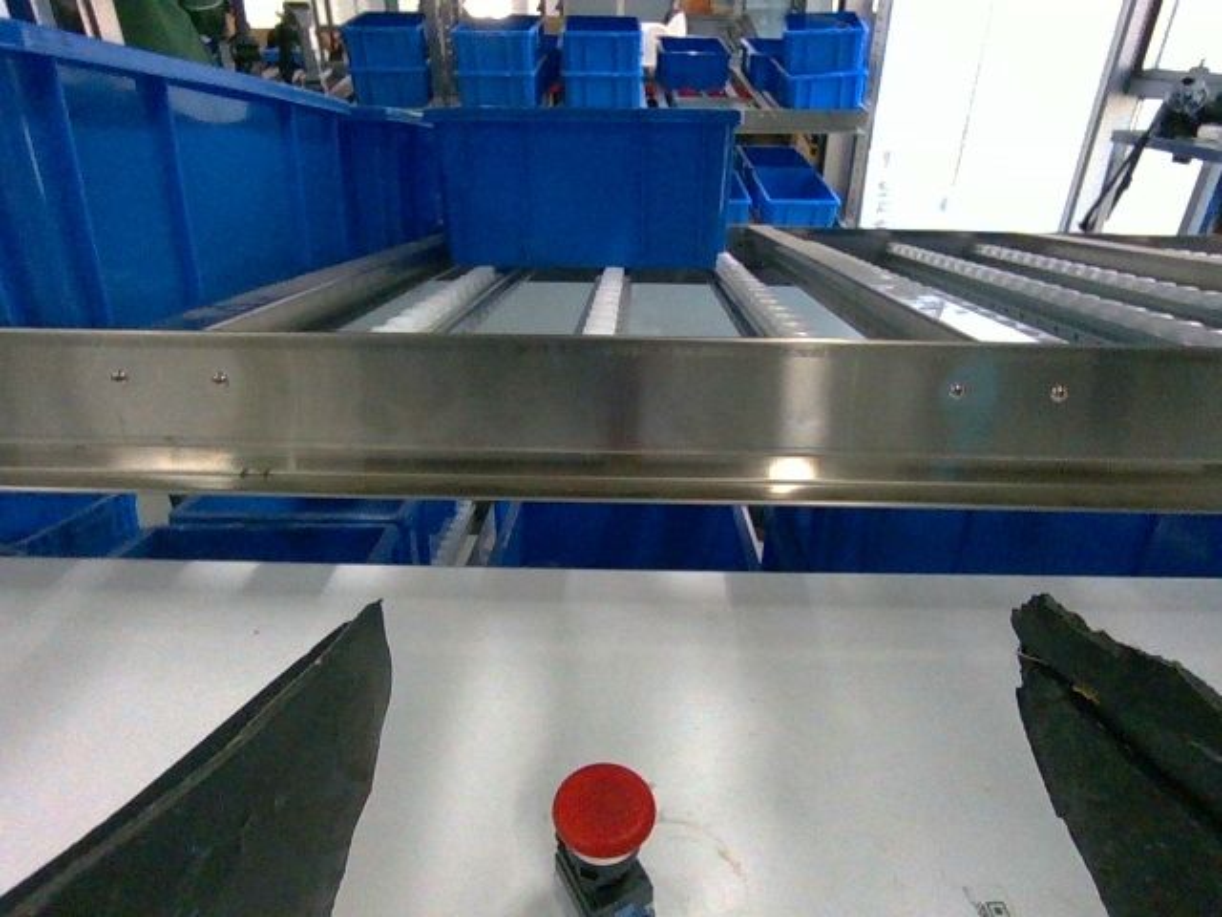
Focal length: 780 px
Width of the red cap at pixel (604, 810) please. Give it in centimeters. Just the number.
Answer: 3.7
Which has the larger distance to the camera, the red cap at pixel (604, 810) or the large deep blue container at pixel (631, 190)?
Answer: large deep blue container
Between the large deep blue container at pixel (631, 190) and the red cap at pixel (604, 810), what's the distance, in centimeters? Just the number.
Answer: 72.4
